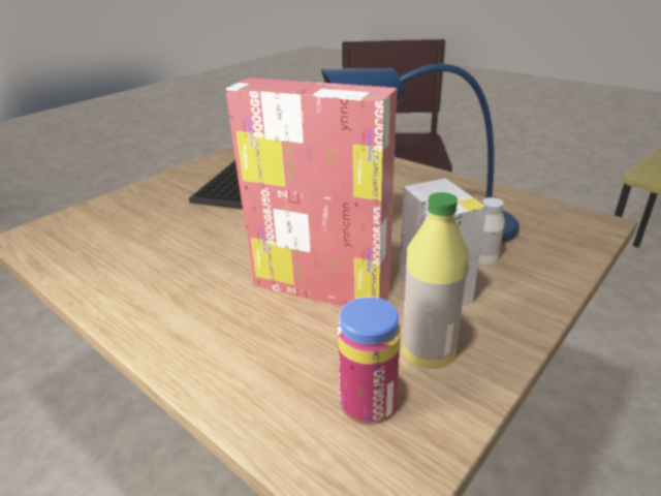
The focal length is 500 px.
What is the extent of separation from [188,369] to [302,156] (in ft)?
0.97

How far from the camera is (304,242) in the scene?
0.68 metres

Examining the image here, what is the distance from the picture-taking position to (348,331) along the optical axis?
480 millimetres

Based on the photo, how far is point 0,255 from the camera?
858 mm

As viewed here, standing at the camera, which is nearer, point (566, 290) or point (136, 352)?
point (136, 352)

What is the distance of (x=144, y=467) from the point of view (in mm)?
1375

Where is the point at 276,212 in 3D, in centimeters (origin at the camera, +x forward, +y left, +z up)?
(66.7, 7.2, 4.8)

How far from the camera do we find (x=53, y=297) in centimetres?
75.1

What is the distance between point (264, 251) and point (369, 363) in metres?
0.28

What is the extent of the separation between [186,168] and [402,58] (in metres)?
1.25

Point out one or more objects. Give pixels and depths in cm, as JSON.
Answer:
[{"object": "jar", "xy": [369, 358], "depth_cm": 48.3}, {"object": "box", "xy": [316, 185], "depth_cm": 62.1}, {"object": "bottle", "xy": [435, 286], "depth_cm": 53.7}]

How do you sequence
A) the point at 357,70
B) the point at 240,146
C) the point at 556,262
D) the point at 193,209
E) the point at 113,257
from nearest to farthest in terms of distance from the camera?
the point at 240,146 < the point at 357,70 < the point at 556,262 < the point at 113,257 < the point at 193,209

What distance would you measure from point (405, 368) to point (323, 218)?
0.695 ft

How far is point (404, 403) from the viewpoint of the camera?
559 mm

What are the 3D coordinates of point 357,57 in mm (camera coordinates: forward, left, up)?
(2065, -113, 787)

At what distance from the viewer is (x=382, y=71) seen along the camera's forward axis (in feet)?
2.26

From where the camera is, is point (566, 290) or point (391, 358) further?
point (566, 290)

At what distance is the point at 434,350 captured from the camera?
0.59m
